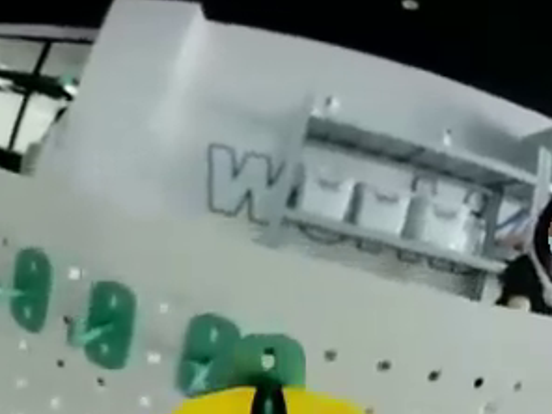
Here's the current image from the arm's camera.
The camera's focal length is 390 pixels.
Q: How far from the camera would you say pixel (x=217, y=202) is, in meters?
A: Roughly 2.6 meters.
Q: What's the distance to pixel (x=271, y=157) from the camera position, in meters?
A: Roughly 2.6 meters.
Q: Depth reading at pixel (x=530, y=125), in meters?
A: Roughly 2.6 meters.
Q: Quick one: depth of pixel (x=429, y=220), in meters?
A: Roughly 2.0 meters.
